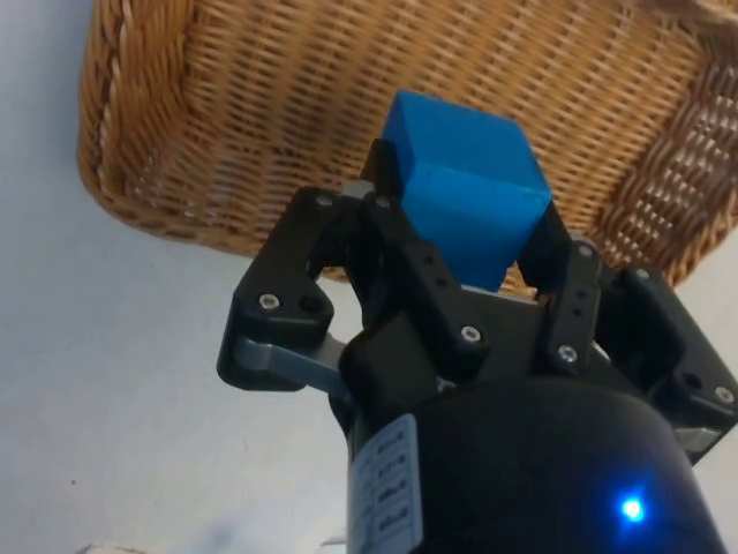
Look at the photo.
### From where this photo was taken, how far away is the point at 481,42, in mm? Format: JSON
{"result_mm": 322}

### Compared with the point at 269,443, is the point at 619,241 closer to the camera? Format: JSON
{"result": true}

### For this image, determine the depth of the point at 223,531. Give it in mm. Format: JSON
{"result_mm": 578}

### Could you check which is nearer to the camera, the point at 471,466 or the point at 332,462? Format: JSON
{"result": "point at 471,466"}

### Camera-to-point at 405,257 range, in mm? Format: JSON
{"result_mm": 160}

